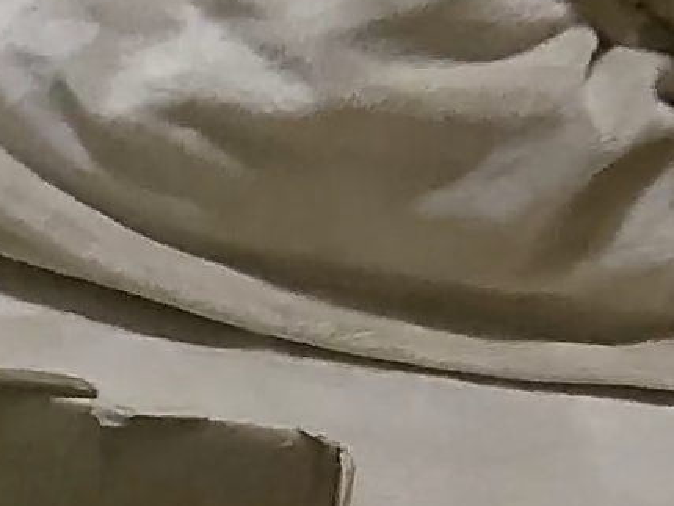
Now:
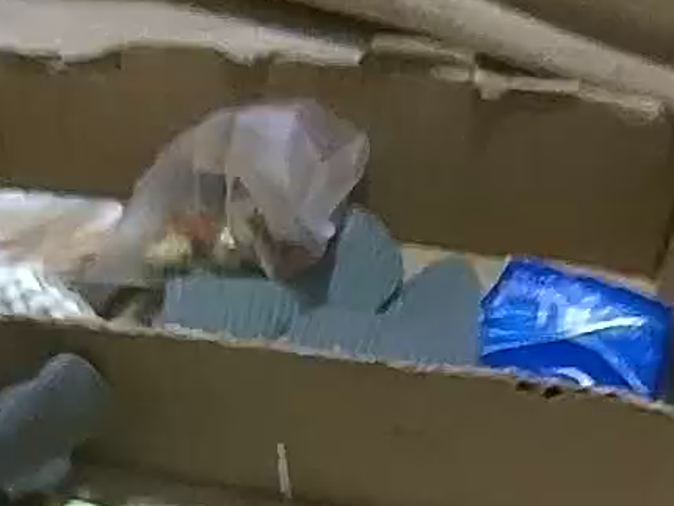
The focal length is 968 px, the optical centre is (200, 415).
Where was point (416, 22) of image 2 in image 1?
[128, 287]
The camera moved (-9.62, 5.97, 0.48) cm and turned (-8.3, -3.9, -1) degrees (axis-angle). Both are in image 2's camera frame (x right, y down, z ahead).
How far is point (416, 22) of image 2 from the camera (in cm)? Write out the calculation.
Match in image 1: (128, 287)
Lens distortion: too large to triangulate
Depth by eye ≈ 39.5 cm
